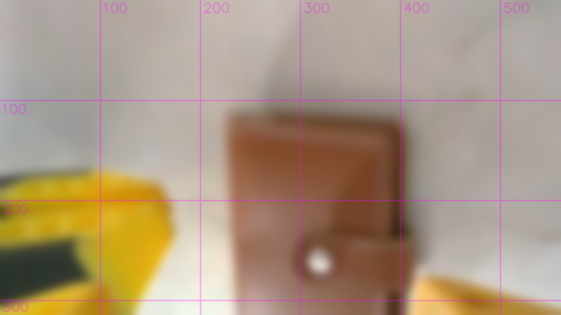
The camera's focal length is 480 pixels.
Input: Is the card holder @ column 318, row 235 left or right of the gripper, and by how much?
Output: 2.3 centimetres right
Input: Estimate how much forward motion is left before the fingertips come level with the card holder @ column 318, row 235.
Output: 8.2 centimetres
